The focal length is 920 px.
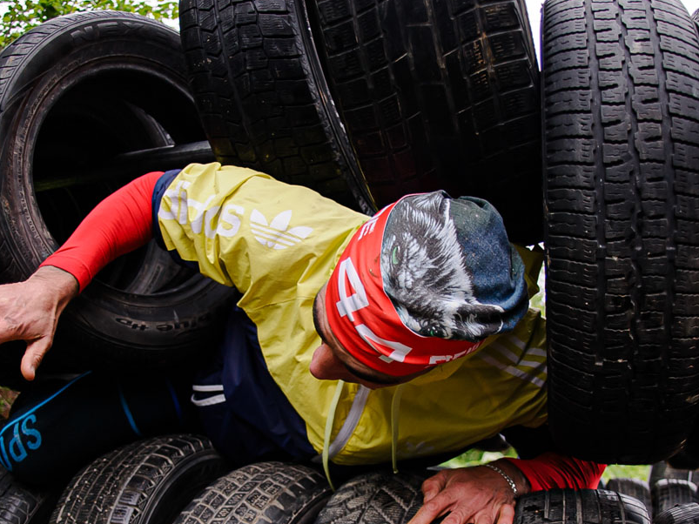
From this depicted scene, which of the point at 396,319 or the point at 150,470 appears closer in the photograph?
the point at 396,319

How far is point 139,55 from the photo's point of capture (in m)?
2.46

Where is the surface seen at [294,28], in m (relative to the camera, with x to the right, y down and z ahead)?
(-0.12, -0.48, 2.00)

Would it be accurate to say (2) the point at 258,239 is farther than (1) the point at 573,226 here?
Yes

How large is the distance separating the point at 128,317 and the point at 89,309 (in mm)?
88

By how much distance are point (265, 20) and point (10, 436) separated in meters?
1.14

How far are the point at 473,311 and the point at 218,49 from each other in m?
0.89

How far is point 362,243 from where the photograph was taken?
1.59 metres

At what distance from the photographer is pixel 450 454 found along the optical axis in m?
1.93

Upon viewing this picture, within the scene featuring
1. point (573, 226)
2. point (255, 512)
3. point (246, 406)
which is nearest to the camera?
point (573, 226)

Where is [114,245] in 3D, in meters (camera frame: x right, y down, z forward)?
(-0.53, -0.03, 2.07)

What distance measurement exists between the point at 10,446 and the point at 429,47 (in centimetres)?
136

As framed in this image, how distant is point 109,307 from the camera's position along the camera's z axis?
2.05 meters

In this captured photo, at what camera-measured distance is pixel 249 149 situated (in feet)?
6.80

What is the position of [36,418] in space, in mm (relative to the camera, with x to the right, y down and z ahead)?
(-754, 377, 2173)

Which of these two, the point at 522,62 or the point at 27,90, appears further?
the point at 27,90

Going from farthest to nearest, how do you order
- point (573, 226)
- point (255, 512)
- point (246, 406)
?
point (246, 406) > point (255, 512) > point (573, 226)

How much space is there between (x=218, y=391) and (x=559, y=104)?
3.43 feet

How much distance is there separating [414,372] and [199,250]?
2.00 ft

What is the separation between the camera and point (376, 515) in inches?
65.3

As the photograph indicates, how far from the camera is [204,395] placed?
2157mm

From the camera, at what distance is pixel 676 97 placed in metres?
1.54

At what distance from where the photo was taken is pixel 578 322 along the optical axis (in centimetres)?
148
